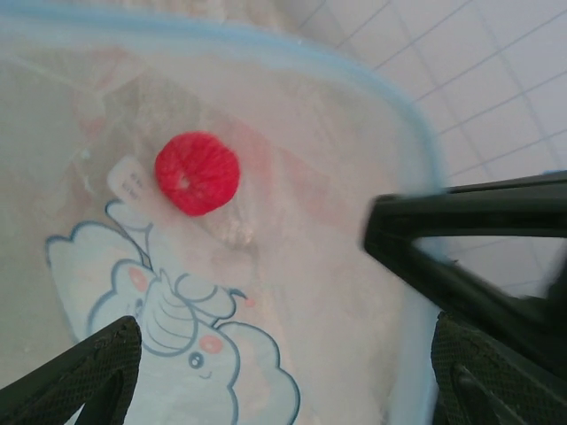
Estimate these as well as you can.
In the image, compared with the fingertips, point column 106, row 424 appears lower.
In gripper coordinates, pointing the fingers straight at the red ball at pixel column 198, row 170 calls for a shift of 7.4 cm to the left and 3.0 cm down.
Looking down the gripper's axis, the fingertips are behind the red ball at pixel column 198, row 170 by 21.0 cm.
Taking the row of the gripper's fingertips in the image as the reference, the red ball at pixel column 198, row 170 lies above it.
